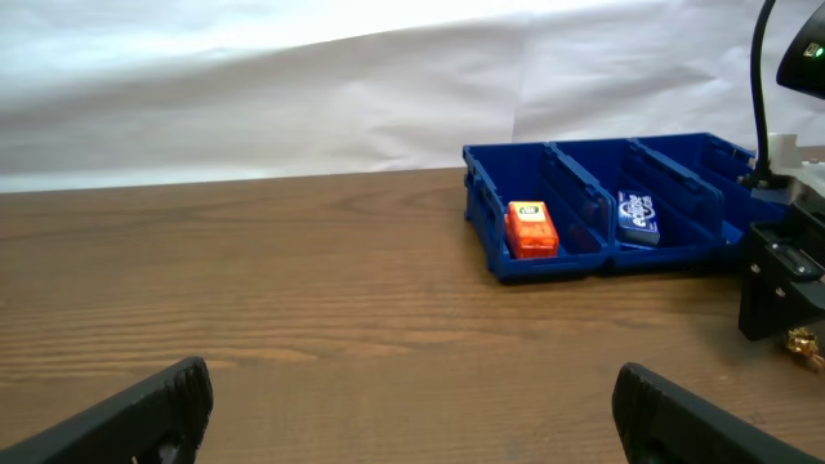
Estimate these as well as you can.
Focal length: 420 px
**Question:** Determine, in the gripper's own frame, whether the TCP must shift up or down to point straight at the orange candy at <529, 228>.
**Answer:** down

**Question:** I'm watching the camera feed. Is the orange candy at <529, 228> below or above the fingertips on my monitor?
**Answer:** above

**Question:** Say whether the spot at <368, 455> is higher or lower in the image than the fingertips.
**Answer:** lower

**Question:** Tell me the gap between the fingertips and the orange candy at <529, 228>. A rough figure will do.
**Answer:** 31 cm

